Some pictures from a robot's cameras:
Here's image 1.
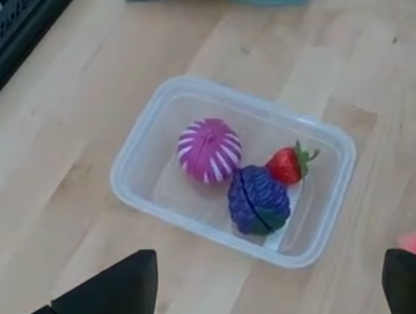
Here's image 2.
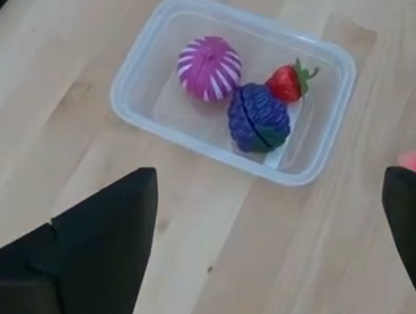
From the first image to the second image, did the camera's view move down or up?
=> Down.
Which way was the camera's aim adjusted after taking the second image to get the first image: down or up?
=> Up.
